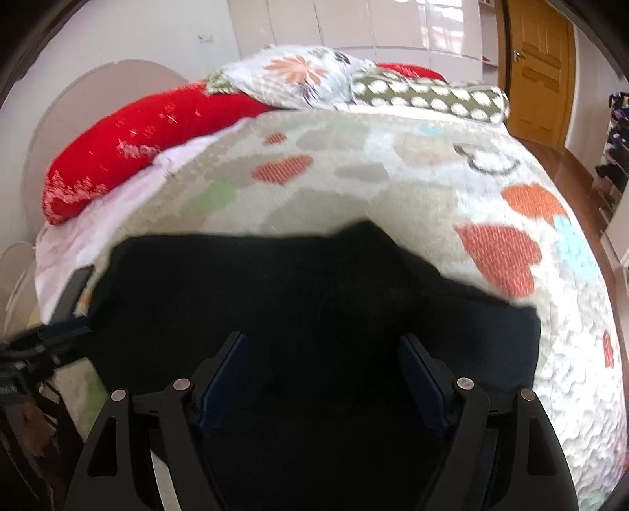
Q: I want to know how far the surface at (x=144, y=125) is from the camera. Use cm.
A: 46.9 centimetres
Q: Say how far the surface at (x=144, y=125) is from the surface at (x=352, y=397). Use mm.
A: 806 millimetres
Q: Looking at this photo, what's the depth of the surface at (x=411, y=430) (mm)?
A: 99 millimetres
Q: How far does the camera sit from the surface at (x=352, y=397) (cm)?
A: 11.6 centimetres
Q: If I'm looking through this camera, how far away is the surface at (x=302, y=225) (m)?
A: 0.234 metres
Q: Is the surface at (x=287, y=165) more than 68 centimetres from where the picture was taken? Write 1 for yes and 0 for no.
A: 0
